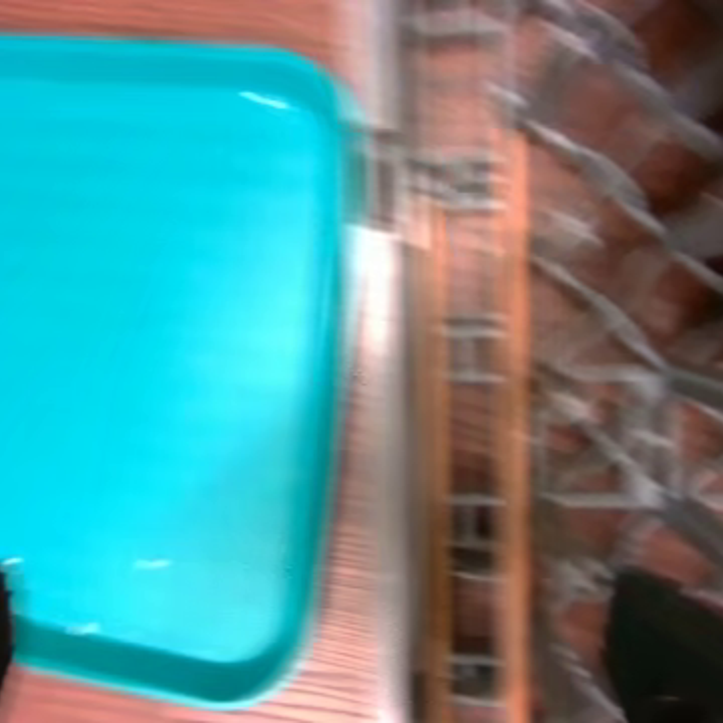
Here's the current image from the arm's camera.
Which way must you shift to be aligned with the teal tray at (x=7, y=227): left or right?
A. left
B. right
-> A. left
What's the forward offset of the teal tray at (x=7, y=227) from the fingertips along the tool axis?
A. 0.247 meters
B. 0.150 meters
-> A. 0.247 meters
